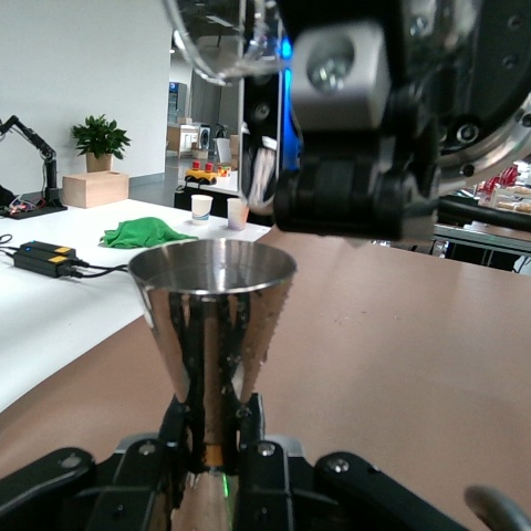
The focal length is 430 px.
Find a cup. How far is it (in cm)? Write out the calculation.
Location: (201, 201)
Opposite edges: (202, 195), (202, 224)
Apparent span = 224 − 195 = 29 px
True span ≈ 8.9 cm
Distance = focal length × true span / apparent span = 430 × 8.9 / 29 = 132.0 cm
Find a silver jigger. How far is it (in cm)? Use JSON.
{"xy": [214, 293], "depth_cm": 10.3}
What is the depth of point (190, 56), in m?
0.148
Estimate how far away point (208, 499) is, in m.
0.131
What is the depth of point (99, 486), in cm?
11.0
